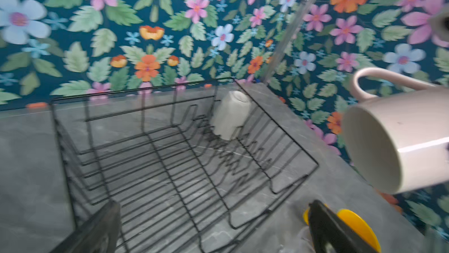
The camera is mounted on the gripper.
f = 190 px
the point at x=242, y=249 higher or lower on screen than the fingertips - Lower
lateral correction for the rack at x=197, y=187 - Left
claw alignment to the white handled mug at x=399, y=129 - Right by 15.1 centimeters / up by 0.1 centimeters
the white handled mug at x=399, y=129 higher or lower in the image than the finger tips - Higher
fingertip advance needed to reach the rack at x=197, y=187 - 23.7 centimeters
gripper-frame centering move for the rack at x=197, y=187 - Left by 3.8 centimeters / down by 25.8 centimeters
